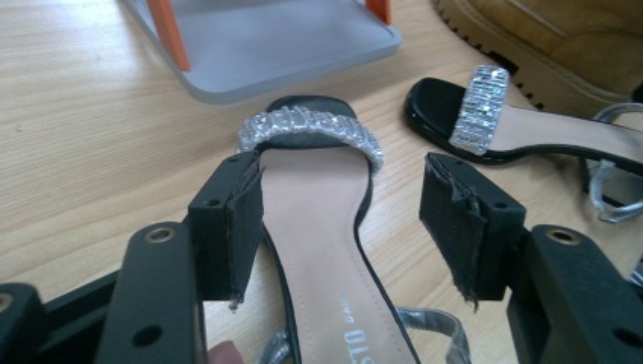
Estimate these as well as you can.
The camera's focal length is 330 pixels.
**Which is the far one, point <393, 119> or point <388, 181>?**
Point <393, 119> is deeper.

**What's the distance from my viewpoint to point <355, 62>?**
Estimated at 32.3 cm.

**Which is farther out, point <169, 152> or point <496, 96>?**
Point <496, 96> is further away.

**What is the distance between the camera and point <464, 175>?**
9.1 cm from the camera.

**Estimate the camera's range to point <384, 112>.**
Roughly 29.6 cm.

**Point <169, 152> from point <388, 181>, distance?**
Just about 15.7 cm.

